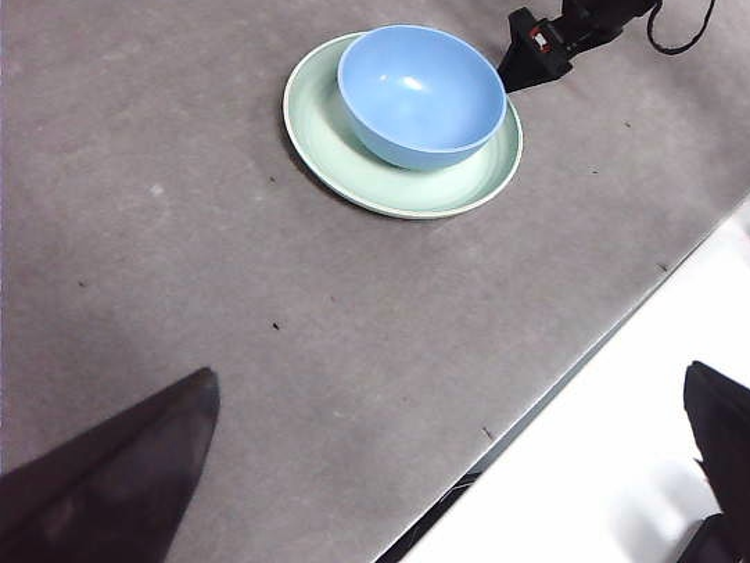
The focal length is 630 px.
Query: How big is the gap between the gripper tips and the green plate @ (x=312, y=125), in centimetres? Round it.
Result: About 42 cm.
